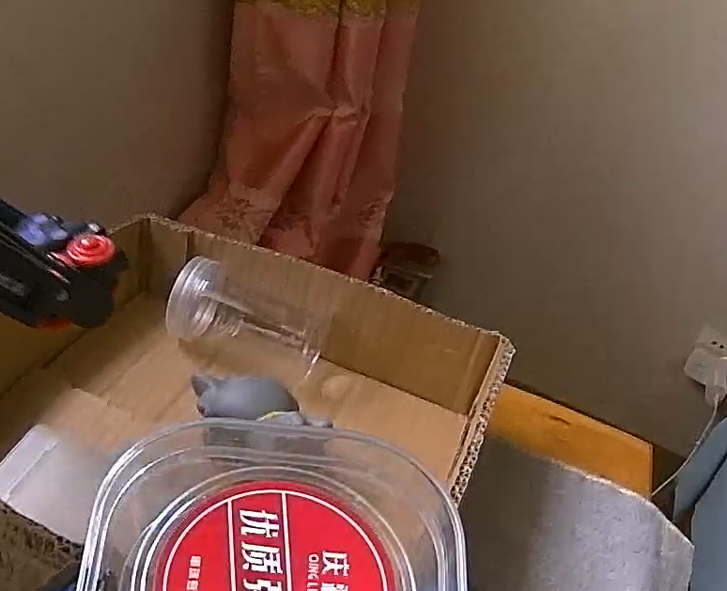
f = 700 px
The distance from the camera to point column 162, row 572 is 0.10m.
The distance from the camera to point column 651, row 233 is 1.11m.
The distance from the camera to point column 572, row 319 is 1.23m.
The distance from the camera to point column 95, row 186 is 0.77m.
The distance from the camera to point column 255, row 185 is 0.93m.
The distance from the camera to point column 415, row 478 is 0.12m.
From the lens, point column 499, row 27 is about 1.06m away.
The distance separating point column 162, row 572 and point column 651, row 233 is roughly 1.15m.
